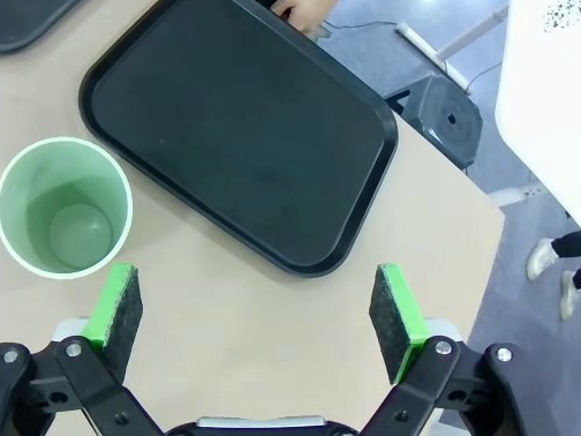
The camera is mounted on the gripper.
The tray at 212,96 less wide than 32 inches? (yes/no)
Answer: Yes.
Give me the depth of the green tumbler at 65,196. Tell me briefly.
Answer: Roughly 13.8 inches.
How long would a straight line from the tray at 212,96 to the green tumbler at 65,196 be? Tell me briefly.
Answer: They're about 7.8 inches apart.
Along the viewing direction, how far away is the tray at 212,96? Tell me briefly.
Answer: I'd say 18.1 inches.
